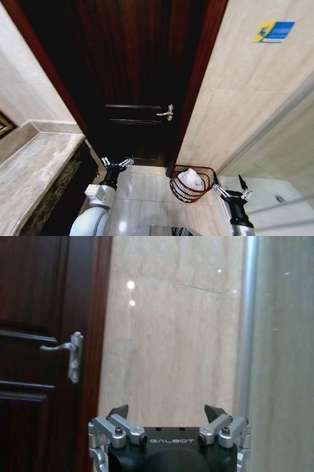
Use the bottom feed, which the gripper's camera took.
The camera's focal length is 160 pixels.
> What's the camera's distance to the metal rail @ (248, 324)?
about 55.4 centimeters
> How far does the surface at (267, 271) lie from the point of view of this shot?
about 60.8 centimeters
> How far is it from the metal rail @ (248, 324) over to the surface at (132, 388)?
about 43.1 centimeters
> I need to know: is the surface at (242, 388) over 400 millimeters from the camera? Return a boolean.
true
